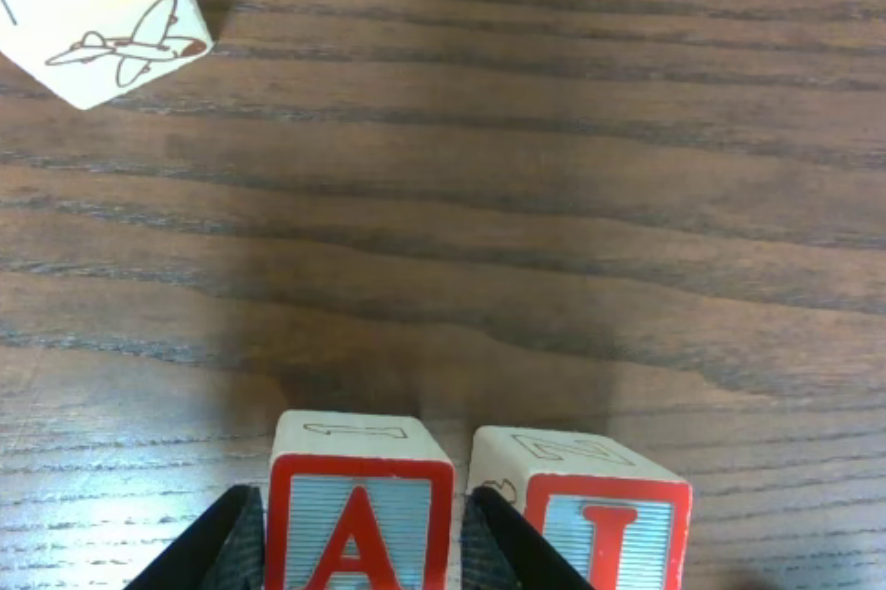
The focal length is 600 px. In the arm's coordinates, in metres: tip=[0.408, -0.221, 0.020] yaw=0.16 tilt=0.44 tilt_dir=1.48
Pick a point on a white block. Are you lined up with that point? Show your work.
White block: at (99, 35)
Where the gripper would land: (351, 519)
Error right in the picture ≈ -0.040 m
Error up in the picture ≈ 0.075 m
Picture right, in the arm's axes = (cos(yaw), sin(yaw)) = (cos(0.16), sin(0.16)) = (0.987, 0.159)
Picture up, in the arm's axes = (-sin(yaw), cos(yaw)) = (-0.159, 0.987)
Move = error right * picture right + error up * picture up = -0.040 * (0.987, 0.159) + 0.075 * (-0.159, 0.987) = (-0.051, 0.068) m
Goal = tip + move = (0.408, -0.221) + (-0.051, 0.068) = (0.357, -0.153) m
Distance to move = sqrt((-0.051)^2 + 0.068^2) = 0.085 m
Lined up (within 0.02 m)? 0.085 >= 0.02, so no
